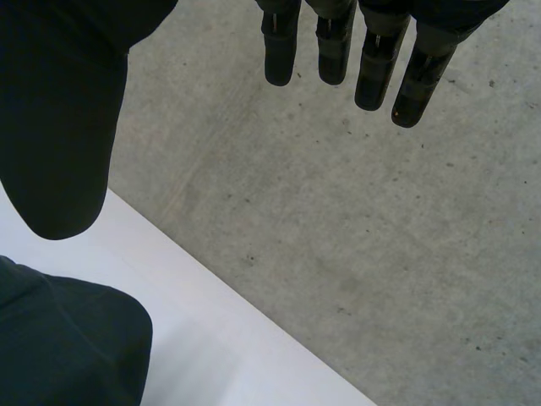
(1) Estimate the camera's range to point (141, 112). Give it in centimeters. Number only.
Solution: 71.3
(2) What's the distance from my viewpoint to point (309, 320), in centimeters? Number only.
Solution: 66.4
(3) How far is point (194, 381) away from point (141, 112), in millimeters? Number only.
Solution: 540
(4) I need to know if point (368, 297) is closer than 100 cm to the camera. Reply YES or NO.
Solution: YES
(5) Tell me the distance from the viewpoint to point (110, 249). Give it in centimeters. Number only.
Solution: 56.7
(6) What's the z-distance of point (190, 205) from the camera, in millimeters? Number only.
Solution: 703
